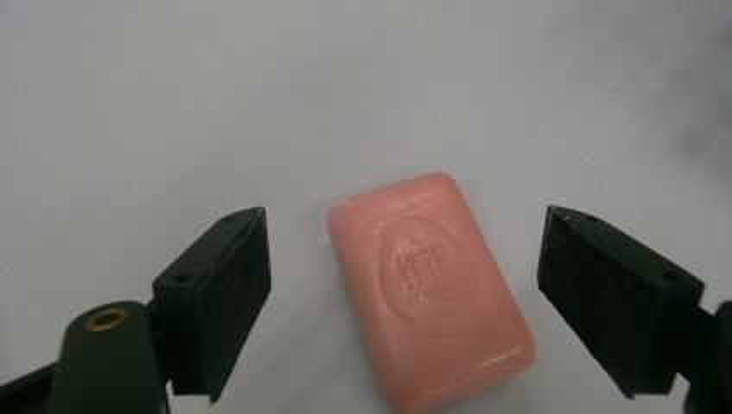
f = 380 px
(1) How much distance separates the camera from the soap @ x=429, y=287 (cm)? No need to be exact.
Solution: 13cm
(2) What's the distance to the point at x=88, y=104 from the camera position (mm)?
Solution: 192mm
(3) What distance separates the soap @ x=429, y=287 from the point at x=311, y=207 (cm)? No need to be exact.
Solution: 7cm
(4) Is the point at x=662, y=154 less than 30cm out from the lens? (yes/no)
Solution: Yes
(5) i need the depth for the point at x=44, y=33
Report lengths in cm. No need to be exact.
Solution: 21cm
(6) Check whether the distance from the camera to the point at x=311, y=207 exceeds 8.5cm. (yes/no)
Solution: Yes
